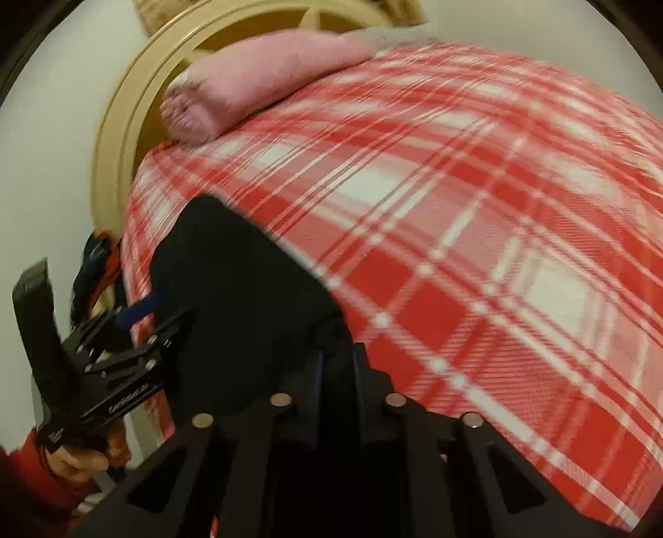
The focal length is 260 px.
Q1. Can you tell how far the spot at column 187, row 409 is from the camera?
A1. approximately 13.6 cm

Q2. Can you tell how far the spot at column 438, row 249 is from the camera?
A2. approximately 14.1 cm

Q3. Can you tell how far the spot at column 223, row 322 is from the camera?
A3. approximately 14.9 cm

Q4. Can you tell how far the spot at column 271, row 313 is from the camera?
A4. approximately 13.7 cm

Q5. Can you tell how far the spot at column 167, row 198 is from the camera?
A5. approximately 37.0 cm

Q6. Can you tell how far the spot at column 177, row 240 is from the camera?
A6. approximately 20.8 cm

